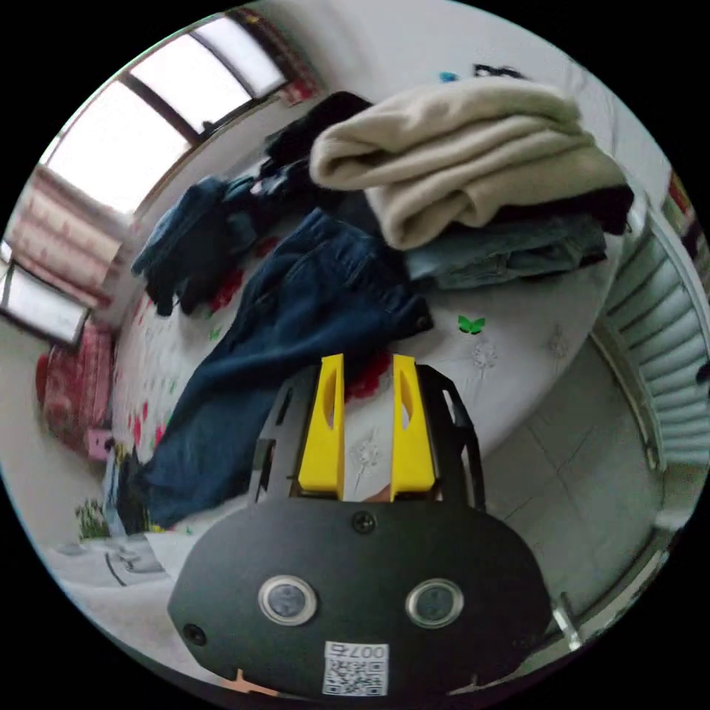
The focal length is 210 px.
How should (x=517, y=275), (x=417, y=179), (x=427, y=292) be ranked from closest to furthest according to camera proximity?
(x=417, y=179), (x=517, y=275), (x=427, y=292)

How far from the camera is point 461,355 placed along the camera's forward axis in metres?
0.260

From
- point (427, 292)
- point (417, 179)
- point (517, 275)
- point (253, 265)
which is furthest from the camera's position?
point (253, 265)

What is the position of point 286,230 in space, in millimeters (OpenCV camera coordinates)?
(-185, -342, 460)

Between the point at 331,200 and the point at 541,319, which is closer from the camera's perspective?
the point at 541,319

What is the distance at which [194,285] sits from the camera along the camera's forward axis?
1.487ft

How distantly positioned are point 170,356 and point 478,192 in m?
0.847

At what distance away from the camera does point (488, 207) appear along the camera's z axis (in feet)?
0.459

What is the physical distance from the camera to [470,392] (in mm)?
244

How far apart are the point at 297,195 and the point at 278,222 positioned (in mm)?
158

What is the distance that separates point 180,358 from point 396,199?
0.678 meters

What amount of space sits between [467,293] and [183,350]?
72.4 centimetres

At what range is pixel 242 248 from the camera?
1.423 ft

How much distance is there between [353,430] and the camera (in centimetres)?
28.2

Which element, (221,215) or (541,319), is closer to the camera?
(541,319)

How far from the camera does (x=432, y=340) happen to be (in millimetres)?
280

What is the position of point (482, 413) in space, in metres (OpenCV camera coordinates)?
(0.159, 0.065, 0.233)

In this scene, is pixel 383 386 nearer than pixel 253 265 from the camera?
Yes

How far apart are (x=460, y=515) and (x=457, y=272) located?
0.273m

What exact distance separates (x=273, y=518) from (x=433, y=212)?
0.255 metres

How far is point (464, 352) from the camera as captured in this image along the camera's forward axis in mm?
259

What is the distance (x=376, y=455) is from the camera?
26.1 cm

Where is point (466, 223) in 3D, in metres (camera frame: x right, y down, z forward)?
(0.116, -0.148, 0.176)
